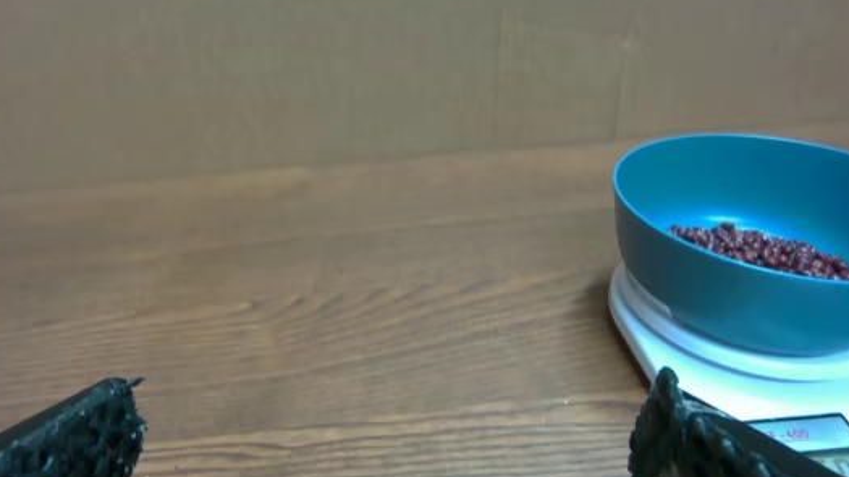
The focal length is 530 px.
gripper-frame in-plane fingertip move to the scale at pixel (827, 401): right: 22 cm, down: 12 cm
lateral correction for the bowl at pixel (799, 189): right
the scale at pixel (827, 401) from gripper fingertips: 28 cm
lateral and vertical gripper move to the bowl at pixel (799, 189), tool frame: right: 26 cm, down: 6 cm
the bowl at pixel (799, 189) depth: 34 cm
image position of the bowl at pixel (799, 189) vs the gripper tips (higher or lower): higher
